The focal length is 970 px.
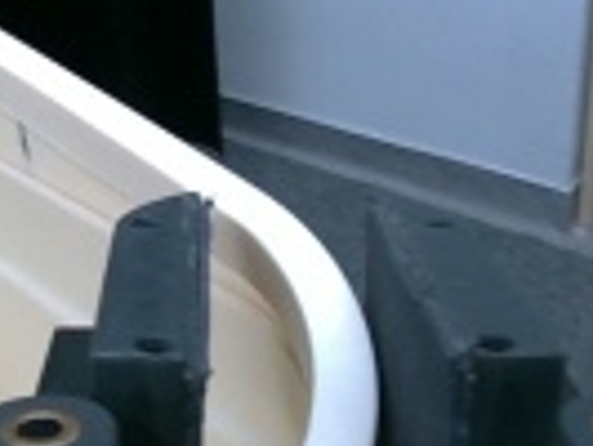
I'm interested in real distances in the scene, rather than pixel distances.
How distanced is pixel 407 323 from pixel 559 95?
157.6 cm

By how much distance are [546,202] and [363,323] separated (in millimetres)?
1655

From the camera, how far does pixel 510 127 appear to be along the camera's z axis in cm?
168.1

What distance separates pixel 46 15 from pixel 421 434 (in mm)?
1709

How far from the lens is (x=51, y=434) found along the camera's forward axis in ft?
0.23

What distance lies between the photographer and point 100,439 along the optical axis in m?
0.07

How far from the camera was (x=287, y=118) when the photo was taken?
77.45 inches

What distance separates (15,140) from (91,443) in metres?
0.12

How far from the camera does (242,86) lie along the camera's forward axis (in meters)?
2.02

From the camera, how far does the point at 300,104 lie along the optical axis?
194.2 cm

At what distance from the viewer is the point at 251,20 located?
190.9 cm

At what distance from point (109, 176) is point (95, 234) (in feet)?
0.05

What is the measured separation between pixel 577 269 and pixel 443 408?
1.59 m

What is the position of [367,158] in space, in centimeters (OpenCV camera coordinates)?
(13.3, -12.5, 189.3)

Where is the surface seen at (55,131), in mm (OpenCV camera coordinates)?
(-43, -16, 168)

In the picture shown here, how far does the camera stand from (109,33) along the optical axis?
1661 millimetres

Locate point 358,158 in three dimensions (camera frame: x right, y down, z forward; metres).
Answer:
(0.116, -0.126, 1.902)

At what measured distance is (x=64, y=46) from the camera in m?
1.74
